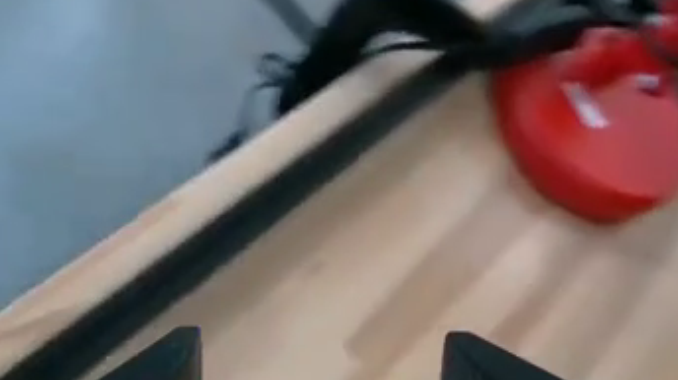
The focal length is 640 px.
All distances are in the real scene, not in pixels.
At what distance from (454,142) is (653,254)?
15.9 centimetres

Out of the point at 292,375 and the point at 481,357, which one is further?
the point at 292,375

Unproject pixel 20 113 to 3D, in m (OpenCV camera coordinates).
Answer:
(-0.606, -0.148, 1.173)

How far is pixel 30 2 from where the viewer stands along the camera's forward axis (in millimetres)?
1279

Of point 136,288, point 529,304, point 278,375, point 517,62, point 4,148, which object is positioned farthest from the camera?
point 4,148

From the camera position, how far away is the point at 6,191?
3.606ft

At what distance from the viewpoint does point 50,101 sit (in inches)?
47.58

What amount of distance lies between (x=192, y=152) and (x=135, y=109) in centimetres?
14.4

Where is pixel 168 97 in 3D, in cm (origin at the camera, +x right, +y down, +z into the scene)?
(-35.7, -19.2, 132.5)

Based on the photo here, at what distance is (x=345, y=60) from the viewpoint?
414 mm

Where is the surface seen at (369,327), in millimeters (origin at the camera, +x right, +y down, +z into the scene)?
(15, 73, 333)

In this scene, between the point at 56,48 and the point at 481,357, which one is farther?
the point at 56,48

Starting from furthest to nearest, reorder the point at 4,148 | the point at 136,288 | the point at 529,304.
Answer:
the point at 4,148
the point at 529,304
the point at 136,288

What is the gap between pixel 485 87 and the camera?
0.44m

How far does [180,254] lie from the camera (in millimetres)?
289

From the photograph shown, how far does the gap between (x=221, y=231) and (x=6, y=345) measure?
10.9 centimetres

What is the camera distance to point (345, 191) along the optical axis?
0.36 m

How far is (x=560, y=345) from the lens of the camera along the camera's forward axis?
38.2 cm

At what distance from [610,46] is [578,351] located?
194mm

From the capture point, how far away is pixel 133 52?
1.33 m

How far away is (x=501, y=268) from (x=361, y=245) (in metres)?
0.09

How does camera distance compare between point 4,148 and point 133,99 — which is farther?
point 133,99

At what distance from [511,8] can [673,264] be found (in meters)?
0.21
